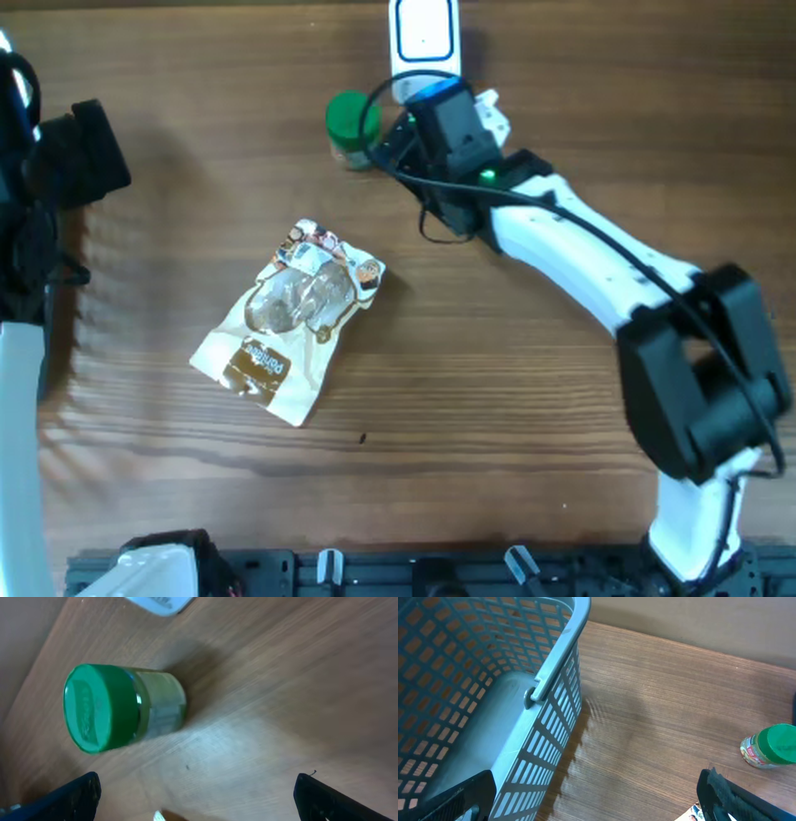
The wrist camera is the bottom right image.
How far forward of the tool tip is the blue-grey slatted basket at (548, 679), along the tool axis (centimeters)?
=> 10.9 centimeters.
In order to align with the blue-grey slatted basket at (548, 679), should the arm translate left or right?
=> Left.
